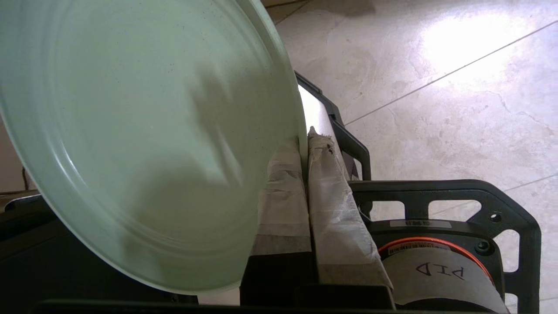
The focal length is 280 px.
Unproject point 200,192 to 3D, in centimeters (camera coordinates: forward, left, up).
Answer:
(19.6, 5.6, -2.4)

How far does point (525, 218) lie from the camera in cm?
20.0

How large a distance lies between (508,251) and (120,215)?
91.2 centimetres

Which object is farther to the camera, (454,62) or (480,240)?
(454,62)

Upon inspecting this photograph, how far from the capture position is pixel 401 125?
2.392ft

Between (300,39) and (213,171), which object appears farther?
(300,39)

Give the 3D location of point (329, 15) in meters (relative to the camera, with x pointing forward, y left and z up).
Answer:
(0.706, -0.124, 0.362)

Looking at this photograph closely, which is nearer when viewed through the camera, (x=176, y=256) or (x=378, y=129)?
(x=176, y=256)

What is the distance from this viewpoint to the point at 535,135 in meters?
0.65

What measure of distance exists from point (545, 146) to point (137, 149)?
85.1 centimetres

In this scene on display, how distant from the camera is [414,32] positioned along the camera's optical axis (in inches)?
26.27

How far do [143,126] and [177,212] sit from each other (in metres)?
0.07

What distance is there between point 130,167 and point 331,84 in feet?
2.10

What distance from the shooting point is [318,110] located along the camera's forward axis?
21.78 inches

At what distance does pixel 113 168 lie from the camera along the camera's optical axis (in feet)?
0.65

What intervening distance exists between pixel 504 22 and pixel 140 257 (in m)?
0.81

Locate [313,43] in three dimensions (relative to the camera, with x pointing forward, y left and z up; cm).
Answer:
(73.9, -8.8, 30.3)

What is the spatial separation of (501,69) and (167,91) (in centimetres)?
75.5

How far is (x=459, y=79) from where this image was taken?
0.66 m

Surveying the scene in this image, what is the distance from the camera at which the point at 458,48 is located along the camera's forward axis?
64.9 cm

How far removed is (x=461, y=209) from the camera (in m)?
0.74
